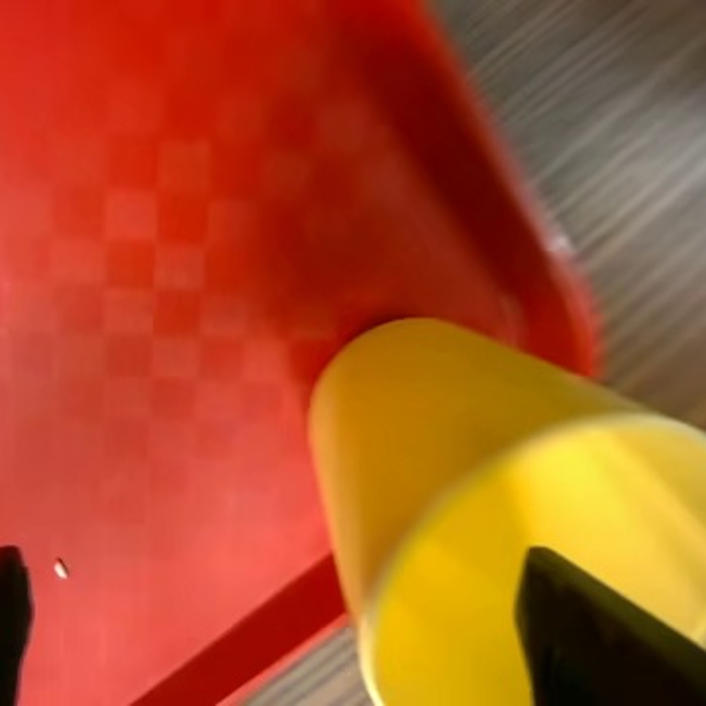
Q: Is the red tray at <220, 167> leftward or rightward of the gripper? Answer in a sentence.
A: Relative to the gripper, the red tray at <220, 167> is on the left.
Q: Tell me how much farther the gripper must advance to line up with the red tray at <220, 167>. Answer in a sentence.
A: For the fingertips to be even with the red tray at <220, 167>, the arm must advance 0.088 metres.
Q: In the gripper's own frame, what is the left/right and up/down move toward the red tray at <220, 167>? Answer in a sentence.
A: In gripper coordinates, pointing the fingers straight at the red tray at <220, 167> calls for a shift of 0.014 metres to the left and 0.045 metres up.
